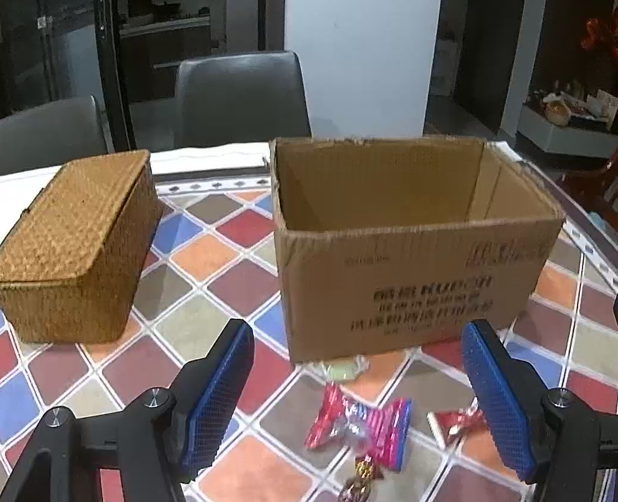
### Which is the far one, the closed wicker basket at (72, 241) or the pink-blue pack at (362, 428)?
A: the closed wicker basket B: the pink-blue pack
A

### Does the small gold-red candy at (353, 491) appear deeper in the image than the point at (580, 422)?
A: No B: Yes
B

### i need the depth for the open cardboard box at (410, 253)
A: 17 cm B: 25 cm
B

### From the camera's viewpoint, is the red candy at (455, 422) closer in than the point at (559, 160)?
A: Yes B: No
A

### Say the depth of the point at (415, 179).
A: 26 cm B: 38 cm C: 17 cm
B

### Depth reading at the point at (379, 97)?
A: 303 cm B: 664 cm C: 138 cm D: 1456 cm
C

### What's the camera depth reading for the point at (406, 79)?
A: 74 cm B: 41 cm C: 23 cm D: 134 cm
D

